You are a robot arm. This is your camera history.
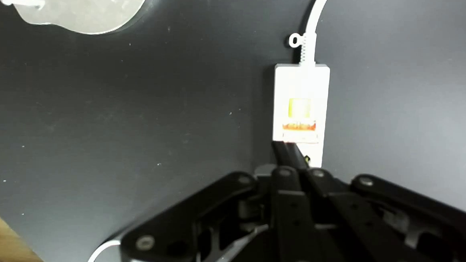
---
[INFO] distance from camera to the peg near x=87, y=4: 293 mm.
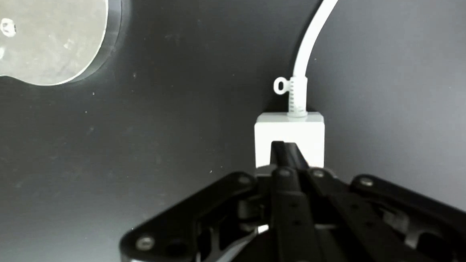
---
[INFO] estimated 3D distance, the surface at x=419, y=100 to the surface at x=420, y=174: 60 mm.
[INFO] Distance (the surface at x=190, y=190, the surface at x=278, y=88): 130 mm.
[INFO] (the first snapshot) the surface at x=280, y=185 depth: 115 mm.
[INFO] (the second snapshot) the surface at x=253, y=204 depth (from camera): 121 mm.
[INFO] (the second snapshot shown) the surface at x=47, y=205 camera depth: 326 mm.
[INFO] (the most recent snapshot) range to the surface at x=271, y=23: 228 mm.
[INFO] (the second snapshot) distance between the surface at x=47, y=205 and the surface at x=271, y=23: 304 mm.
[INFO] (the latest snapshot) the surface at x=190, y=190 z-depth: 282 mm.
